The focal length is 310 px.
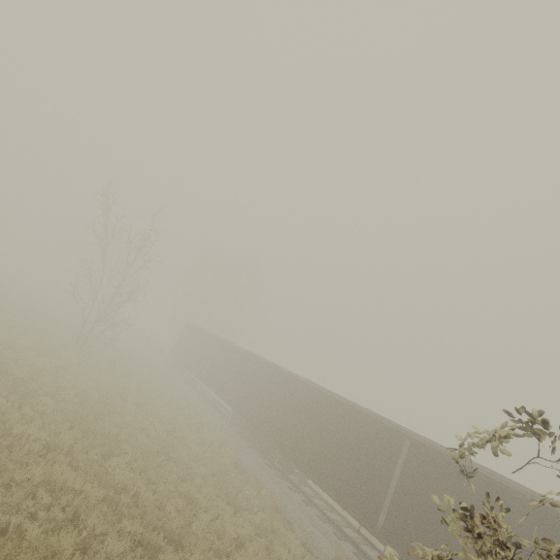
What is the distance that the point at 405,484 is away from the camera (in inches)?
461

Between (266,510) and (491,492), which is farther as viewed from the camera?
(266,510)

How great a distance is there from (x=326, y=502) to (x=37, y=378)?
1488 centimetres

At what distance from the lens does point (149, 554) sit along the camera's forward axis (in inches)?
299

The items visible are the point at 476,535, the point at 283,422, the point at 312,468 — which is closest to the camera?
the point at 476,535

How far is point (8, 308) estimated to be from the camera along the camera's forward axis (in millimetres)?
21937

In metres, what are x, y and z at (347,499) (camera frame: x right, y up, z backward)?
(2.69, -8.81, -12.83)

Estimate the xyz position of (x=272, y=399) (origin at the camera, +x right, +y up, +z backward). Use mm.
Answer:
(-514, -7165, -18823)

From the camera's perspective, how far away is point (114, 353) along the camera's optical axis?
25.0m

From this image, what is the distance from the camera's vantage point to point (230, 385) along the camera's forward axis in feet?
73.8

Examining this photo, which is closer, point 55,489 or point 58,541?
point 58,541

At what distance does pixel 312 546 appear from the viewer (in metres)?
11.8

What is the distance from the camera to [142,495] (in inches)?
366

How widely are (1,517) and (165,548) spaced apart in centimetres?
372

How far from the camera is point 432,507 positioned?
10.8 metres

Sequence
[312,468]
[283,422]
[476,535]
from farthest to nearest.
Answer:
1. [283,422]
2. [312,468]
3. [476,535]

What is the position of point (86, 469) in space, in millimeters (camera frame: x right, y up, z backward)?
(-5702, -5576, -9152)

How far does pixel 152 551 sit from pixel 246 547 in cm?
295

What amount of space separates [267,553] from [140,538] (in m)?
4.79

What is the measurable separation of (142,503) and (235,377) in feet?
46.7

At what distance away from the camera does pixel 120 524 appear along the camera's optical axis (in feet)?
25.3

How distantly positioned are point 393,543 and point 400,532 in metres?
0.44

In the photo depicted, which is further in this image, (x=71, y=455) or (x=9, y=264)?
(x=9, y=264)
